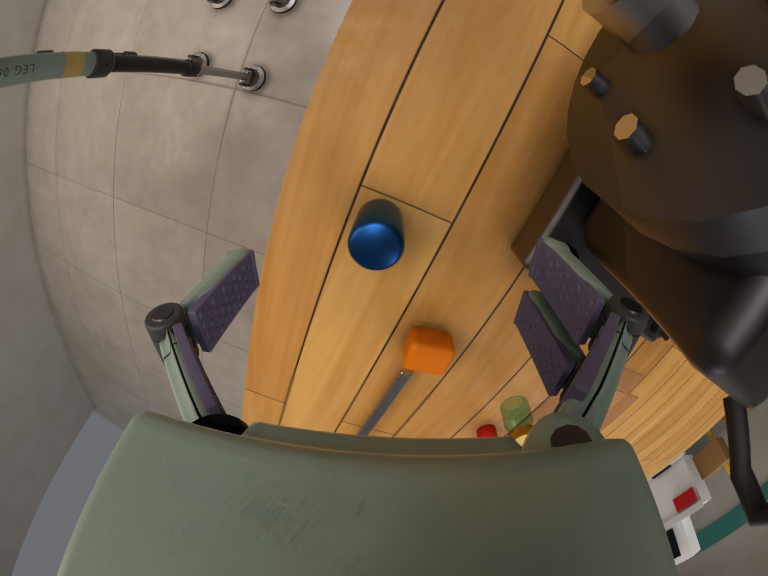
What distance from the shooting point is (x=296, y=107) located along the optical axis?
0.88 metres

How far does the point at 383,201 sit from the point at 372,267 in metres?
0.07

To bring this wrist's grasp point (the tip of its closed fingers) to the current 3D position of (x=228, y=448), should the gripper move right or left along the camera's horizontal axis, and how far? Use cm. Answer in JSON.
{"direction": "left", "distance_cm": 2.4}

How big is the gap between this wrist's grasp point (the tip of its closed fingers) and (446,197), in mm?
189

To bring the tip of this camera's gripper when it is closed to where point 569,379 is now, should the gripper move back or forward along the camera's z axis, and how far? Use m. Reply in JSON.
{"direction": "back", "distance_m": 0.035}

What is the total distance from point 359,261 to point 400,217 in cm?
5.9

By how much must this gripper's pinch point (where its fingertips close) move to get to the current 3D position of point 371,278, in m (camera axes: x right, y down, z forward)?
(-0.017, -0.004, 0.212)

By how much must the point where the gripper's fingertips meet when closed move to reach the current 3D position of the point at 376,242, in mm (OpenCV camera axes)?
(-9, -31, 117)

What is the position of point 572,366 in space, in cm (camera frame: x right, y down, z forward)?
(6.5, 2.7, 9.1)

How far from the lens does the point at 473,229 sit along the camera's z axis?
0.31 meters

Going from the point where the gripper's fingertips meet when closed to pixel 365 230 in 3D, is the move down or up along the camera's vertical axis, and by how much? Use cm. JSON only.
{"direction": "up", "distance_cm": 4.0}

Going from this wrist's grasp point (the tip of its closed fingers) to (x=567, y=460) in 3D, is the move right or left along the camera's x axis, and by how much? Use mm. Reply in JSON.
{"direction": "right", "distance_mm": 23}

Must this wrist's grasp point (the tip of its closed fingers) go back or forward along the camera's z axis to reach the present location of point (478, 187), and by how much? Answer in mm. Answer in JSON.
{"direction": "forward", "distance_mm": 152}

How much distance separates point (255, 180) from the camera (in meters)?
1.02

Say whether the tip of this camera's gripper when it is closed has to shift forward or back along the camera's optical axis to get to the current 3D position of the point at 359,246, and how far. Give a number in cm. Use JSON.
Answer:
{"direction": "forward", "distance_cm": 12.0}

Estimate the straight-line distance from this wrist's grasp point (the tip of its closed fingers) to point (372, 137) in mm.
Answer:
188

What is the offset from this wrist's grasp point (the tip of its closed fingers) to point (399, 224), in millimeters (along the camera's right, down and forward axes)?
(10, -48, 128)

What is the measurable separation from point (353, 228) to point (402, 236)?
1.59 inches

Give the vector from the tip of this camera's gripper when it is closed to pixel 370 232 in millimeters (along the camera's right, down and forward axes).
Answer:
(-14, -38, 113)

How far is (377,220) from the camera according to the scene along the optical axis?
0.24 metres
